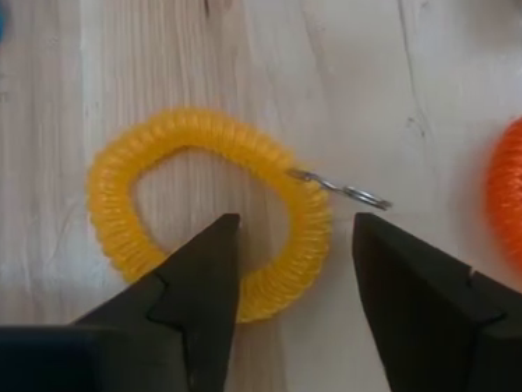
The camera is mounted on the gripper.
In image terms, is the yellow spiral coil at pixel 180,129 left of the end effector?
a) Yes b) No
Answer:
a
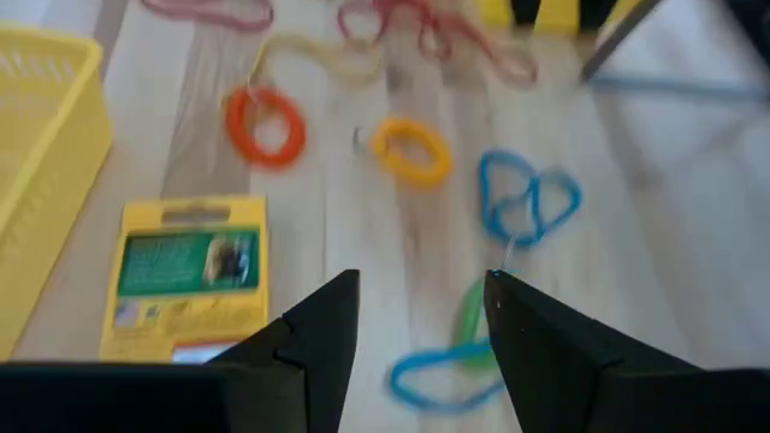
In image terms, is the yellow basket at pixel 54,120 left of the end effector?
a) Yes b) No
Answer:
a
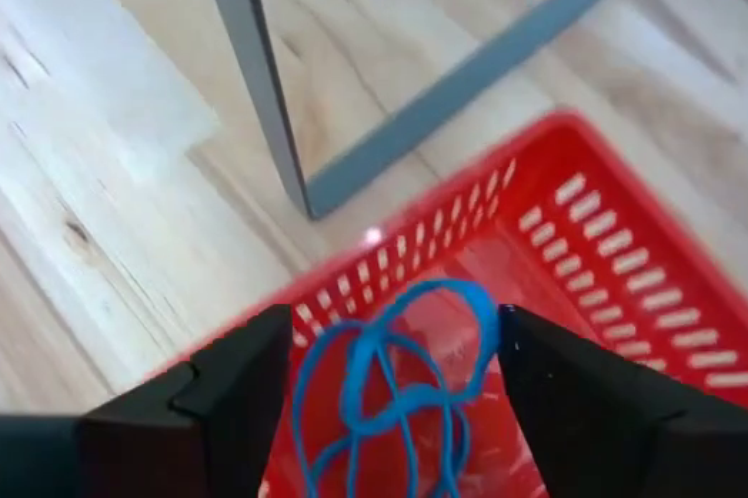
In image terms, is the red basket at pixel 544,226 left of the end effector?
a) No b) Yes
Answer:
a
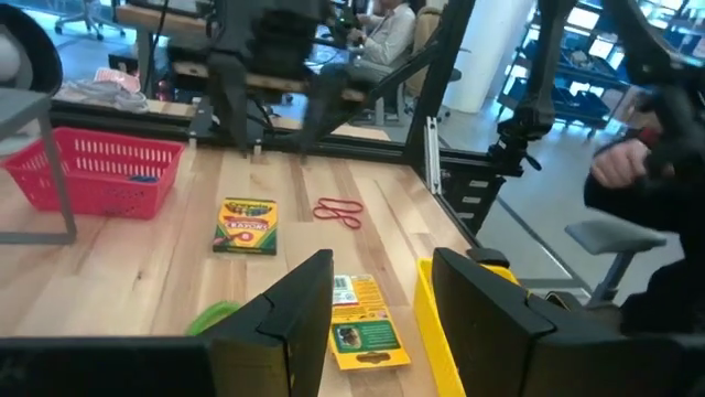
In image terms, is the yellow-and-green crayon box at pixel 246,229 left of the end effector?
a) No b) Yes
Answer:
b
